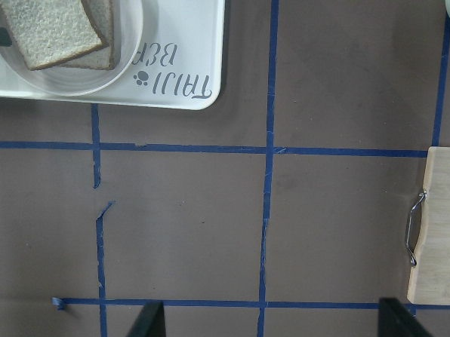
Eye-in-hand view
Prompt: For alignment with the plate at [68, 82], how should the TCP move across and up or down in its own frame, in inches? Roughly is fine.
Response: left 10 in, then up 6 in

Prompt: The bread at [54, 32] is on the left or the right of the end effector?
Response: left

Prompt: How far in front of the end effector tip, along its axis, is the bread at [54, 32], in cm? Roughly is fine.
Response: 30 cm

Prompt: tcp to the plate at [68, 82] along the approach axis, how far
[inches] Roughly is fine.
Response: 13 in

